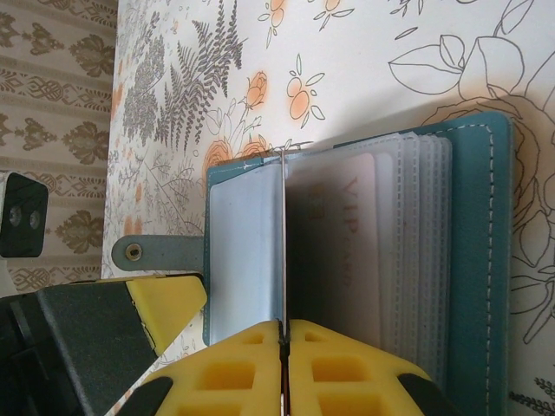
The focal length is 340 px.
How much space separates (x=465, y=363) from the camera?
0.276 ft

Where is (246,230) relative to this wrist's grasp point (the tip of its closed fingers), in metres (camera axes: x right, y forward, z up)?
(-0.016, 0.059, 0.026)

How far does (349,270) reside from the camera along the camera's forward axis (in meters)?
0.098

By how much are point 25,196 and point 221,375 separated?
16.7cm

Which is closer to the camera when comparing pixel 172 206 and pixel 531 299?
pixel 531 299

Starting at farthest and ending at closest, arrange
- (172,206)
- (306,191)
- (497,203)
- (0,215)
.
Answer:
(172,206)
(0,215)
(306,191)
(497,203)

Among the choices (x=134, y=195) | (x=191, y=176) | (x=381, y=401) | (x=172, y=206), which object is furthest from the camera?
(x=134, y=195)

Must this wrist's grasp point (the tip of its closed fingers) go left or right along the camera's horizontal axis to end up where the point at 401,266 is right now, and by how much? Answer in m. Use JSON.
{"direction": "right", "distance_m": 0.030}

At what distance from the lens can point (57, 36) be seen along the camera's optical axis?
20.12 inches

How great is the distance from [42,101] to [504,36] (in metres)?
0.596

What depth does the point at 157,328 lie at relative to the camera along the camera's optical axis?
15.1 centimetres

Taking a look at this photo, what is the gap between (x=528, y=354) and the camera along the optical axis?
76 mm

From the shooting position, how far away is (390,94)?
0.110m

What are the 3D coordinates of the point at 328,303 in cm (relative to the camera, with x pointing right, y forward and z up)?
(1.5, 10.6, -3.0)

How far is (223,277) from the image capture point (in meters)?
0.164

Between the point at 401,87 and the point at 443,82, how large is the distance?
0.045 feet

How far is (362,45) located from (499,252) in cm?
8.3

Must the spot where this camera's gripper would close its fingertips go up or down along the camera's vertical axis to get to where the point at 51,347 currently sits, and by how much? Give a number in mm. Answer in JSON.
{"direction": "down", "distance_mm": 20}

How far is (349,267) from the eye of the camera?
0.323 feet

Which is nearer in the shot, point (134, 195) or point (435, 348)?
point (435, 348)

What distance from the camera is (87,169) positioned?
0.535 m

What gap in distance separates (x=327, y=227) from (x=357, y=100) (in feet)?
0.160

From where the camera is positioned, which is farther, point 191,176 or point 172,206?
point 172,206

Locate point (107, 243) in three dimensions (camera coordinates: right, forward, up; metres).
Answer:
(-0.239, 0.466, -0.050)

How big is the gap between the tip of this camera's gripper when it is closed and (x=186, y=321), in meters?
0.084

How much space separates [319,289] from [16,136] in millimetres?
555

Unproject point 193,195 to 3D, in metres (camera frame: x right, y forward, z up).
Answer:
(-0.059, 0.233, 0.008)
